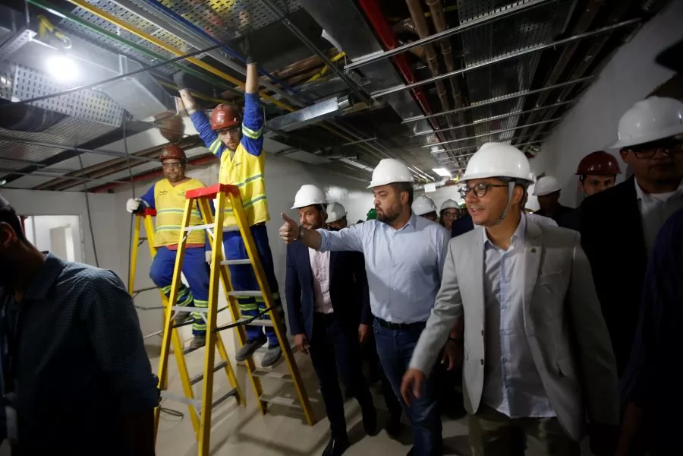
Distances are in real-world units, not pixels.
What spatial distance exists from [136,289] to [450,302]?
5.11m

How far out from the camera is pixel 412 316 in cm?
175

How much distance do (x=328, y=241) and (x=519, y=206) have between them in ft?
3.77

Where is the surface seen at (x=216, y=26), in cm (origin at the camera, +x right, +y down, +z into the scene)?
(-80, -128, 182)

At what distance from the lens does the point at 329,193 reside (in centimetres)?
582

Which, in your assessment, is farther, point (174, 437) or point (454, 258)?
point (174, 437)

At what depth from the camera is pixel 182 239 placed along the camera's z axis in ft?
6.98

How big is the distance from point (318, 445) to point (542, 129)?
5.45 metres

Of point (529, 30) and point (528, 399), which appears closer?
point (528, 399)

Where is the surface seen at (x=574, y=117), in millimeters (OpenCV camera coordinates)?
(2847, -1347, 3471)

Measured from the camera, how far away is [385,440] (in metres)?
2.33

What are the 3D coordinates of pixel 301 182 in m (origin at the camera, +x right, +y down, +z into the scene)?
(-0.67, -0.76, 4.79)

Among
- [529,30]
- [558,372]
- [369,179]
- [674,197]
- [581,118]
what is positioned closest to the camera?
[558,372]

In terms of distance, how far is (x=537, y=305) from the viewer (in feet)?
3.62

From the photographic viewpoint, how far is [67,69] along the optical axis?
1.76m

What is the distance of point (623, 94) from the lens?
7.45 feet

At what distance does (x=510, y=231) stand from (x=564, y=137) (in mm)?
3731

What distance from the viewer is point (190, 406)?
2.47 metres

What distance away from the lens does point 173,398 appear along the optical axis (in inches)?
81.2

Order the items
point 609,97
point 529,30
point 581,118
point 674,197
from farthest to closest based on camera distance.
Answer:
point 581,118 > point 609,97 > point 529,30 > point 674,197

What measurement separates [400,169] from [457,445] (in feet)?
7.11

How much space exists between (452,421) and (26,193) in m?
5.46

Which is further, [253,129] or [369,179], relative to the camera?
[369,179]
